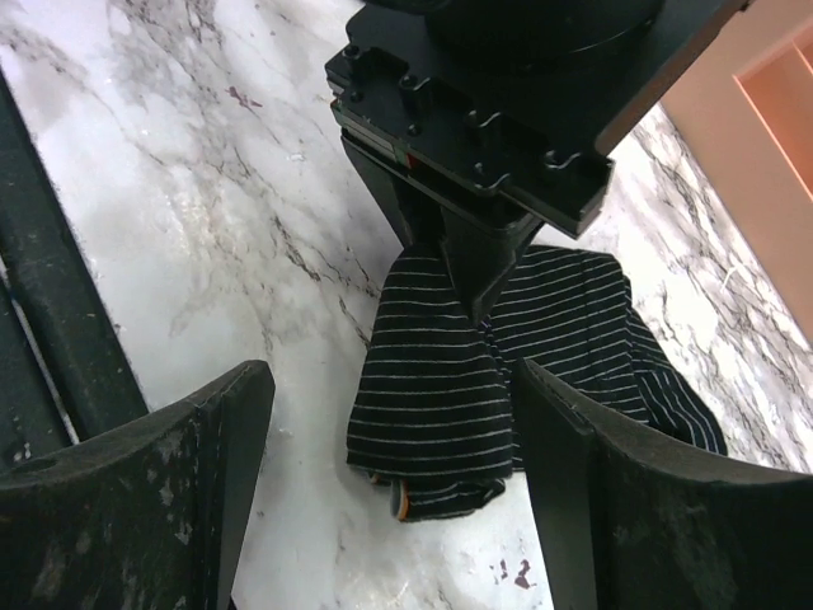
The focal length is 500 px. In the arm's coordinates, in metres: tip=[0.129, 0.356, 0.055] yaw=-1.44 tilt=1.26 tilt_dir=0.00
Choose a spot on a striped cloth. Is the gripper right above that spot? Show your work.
Striped cloth: pixel (430, 431)
Going straight down, the gripper lands at: (376, 383)
Error right in the picture ≈ 0.017 m
Error up in the picture ≈ -0.015 m
Picture right, in the arm's axes = (cos(yaw), sin(yaw)) = (cos(-1.44), sin(-1.44)) = (0.130, -0.991)
Picture up, in the arm's axes = (-sin(yaw), cos(yaw)) = (0.991, 0.130)
Move = error right * picture right + error up * picture up = 0.017 * (0.130, -0.991) + (-0.015) * (0.991, 0.130) = (-0.013, -0.019) m
Target = tip + move = (0.129, 0.356) + (-0.013, -0.019) = (0.116, 0.337) m
Length of the move = sqrt((-0.013)^2 + (-0.019)^2) = 0.023 m
Lined up (within 0.02 m)? 0.023 >= 0.02, so no
